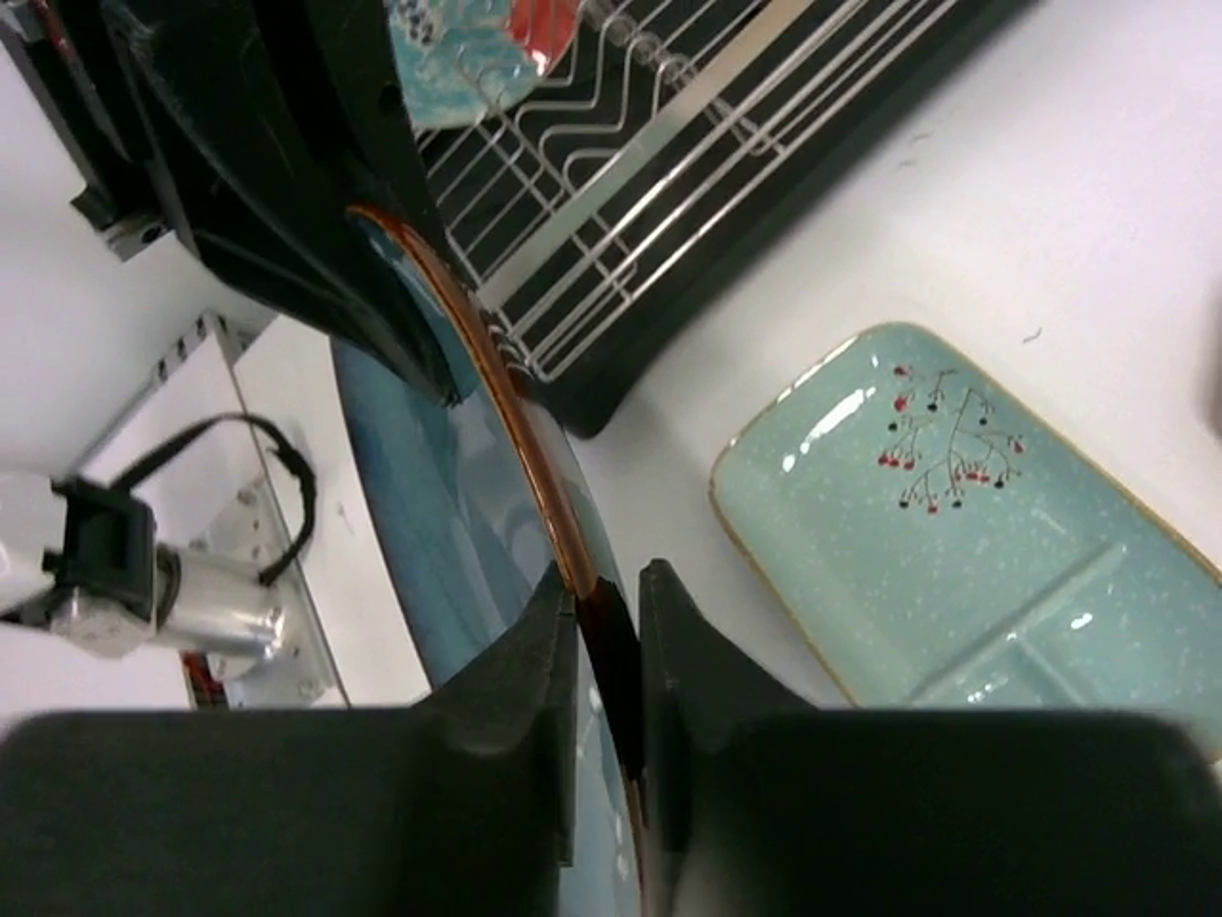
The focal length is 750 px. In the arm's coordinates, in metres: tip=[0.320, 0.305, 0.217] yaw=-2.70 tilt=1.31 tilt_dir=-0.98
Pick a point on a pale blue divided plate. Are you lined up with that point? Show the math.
Pale blue divided plate: pixel (951, 558)
Spot straight below the gripper: (863, 693)
Error right in the picture ≈ 0.045 m
Error up in the picture ≈ 0.053 m
Picture right, in the arm's axes = (cos(yaw), sin(yaw)) = (cos(-2.70), sin(-2.70)) = (-0.904, -0.427)
Picture up, in the arm's axes = (-sin(yaw), cos(yaw)) = (0.427, -0.904)
Move = error right · picture right + error up · picture up = 0.045 · (-0.904, -0.427) + 0.053 · (0.427, -0.904) = (-0.018, -0.067) m
Goal = tip + move = (0.320, 0.305) + (-0.018, -0.067) = (0.302, 0.238) m
Distance to move = √((-0.018)² + (-0.067)²) = 0.069 m
Lined up (within 0.02 m)? 0.069 ≥ 0.02, so no
